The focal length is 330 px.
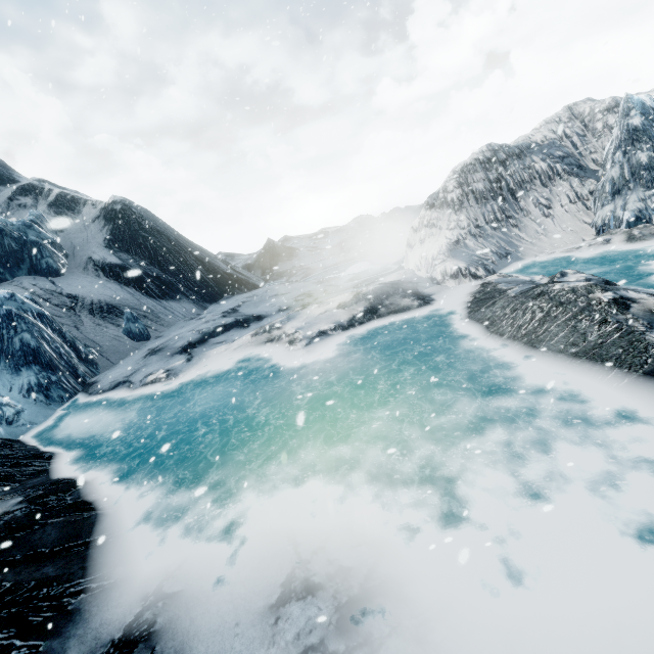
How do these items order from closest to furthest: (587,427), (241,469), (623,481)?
1. (623,481)
2. (587,427)
3. (241,469)

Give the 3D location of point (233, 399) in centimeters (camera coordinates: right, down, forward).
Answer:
(-288, 222, 1007)

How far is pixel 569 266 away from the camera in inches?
476

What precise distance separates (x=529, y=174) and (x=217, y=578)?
66.1 ft

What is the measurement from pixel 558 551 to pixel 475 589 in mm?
1050

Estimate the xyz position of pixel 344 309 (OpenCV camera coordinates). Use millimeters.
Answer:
(742, -742, 13562)

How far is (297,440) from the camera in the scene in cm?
708

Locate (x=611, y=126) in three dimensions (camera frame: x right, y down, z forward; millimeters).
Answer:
(14578, -10286, 16750)

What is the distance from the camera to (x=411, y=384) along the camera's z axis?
7805mm

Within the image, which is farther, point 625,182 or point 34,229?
point 34,229

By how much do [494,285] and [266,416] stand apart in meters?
8.80

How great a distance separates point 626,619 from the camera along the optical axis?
3004 mm

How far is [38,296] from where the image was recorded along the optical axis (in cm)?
1953

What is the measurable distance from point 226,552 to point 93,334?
18.7 m

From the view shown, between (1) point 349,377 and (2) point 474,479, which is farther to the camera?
(1) point 349,377

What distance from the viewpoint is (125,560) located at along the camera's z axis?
514 cm

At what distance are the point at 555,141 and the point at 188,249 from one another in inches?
1054

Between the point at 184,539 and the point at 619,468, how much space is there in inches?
256

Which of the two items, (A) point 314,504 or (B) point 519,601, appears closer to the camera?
(B) point 519,601

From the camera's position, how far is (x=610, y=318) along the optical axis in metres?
6.61

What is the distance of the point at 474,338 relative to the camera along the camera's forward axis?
28.6 ft

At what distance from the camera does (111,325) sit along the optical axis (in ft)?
64.5

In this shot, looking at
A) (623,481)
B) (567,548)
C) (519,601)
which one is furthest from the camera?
(623,481)
